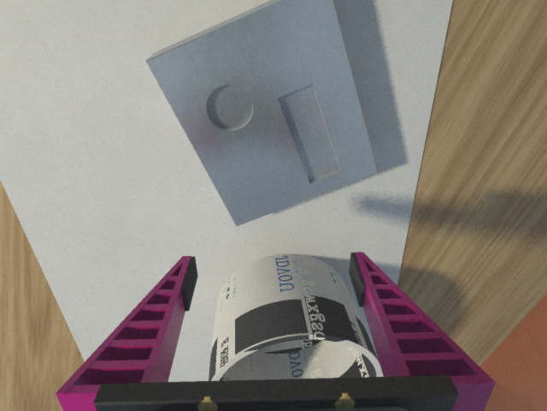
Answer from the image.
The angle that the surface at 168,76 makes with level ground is 0 degrees.
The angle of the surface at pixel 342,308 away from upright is 2 degrees.
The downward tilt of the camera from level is 58 degrees.
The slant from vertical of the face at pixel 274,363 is 4 degrees.
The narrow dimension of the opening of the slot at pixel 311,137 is 2 cm.
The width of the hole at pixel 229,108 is 2 cm.
